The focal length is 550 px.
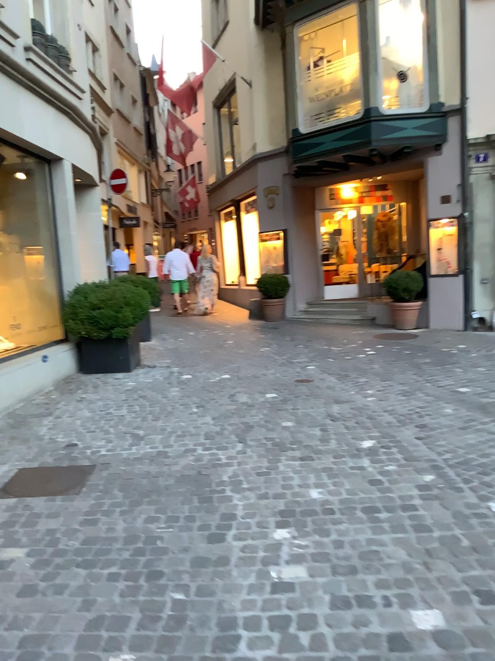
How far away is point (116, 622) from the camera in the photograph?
1988 millimetres

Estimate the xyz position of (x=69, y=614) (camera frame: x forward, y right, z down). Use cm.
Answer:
(205, -66, 109)

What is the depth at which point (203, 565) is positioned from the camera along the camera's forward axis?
7.86 feet

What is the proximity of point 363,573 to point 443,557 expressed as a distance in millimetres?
381

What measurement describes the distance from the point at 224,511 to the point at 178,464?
755 mm

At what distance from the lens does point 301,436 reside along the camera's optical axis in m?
4.13

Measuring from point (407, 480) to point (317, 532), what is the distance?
83cm

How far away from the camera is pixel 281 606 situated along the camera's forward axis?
6.78 ft

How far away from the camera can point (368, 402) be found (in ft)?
16.4

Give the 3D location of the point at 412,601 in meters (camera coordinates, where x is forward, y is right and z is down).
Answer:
(2.06, 0.63, 1.05)

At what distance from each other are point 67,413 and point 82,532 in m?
2.31

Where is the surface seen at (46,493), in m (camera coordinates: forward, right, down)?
(3.22, -1.18, 1.00)

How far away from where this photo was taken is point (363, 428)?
4242mm

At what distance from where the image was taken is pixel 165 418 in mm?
4691

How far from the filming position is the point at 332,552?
2.45m

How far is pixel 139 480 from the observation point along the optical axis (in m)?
3.37
